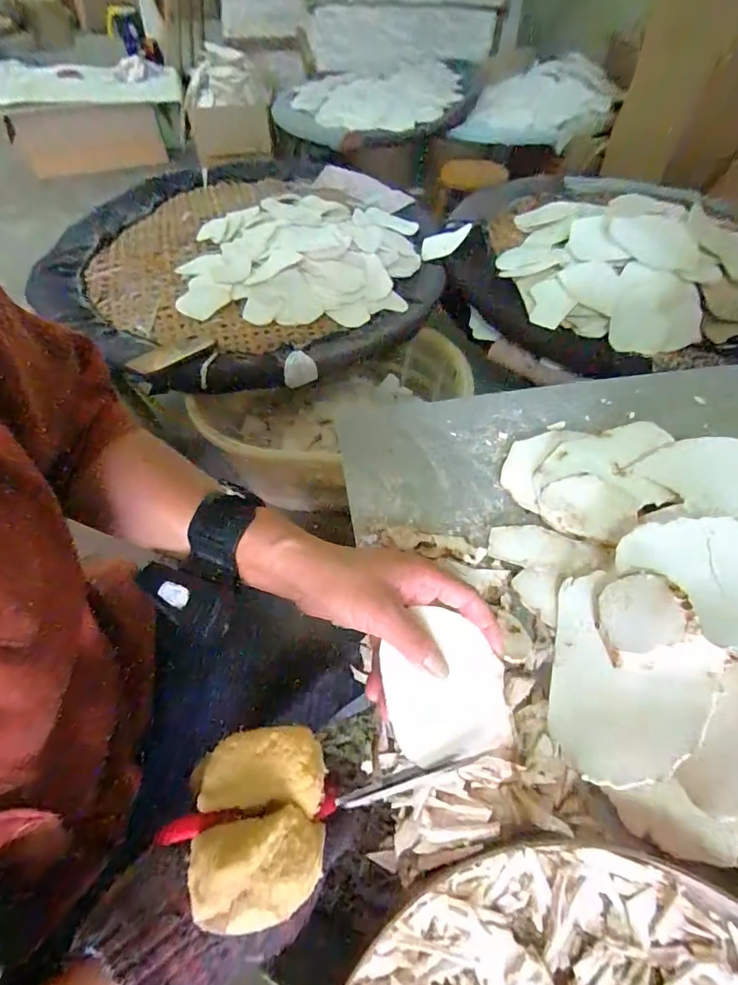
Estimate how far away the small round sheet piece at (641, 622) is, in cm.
31.5
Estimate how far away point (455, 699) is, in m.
0.287
